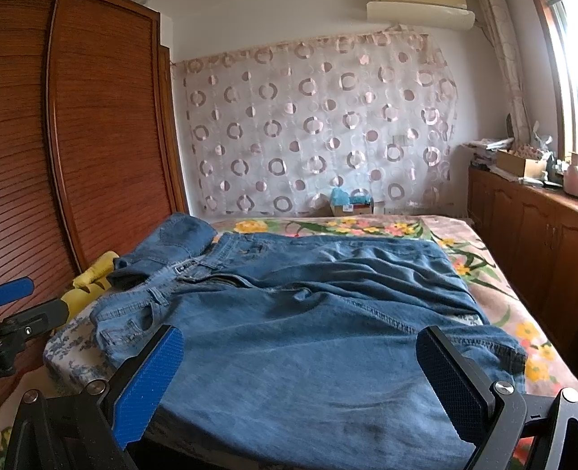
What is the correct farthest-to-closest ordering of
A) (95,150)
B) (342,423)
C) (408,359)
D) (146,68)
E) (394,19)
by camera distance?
(394,19)
(146,68)
(95,150)
(408,359)
(342,423)

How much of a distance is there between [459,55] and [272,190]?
70.22 inches

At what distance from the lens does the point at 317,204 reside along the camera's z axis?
6.854 ft

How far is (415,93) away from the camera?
65.48 inches

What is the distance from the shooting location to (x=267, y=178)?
2103 millimetres

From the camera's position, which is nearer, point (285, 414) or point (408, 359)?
point (285, 414)

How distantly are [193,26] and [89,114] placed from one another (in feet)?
5.231

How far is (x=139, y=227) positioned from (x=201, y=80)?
140.9 cm

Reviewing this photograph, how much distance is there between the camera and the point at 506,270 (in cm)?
128.0

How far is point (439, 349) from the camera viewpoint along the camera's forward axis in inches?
3.18

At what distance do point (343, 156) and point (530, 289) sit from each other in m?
1.480

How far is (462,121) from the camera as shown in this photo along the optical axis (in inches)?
64.76

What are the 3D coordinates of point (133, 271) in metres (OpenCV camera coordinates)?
(-0.278, 0.061, 0.451)

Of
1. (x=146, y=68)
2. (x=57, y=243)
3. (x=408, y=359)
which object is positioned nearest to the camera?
(x=408, y=359)

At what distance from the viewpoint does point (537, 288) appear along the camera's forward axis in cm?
97.0

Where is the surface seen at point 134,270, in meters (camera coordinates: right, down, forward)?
(-0.276, 0.059, 0.453)

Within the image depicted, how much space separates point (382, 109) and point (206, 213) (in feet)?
5.217

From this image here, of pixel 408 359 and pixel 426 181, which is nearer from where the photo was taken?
pixel 408 359

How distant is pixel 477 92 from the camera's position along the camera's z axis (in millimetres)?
1541

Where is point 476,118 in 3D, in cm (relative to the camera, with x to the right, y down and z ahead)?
(133.6, -87.2, 160.6)

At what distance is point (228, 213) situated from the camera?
2.271 meters

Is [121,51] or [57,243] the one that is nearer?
[57,243]

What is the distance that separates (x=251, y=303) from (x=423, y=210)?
1.856 metres
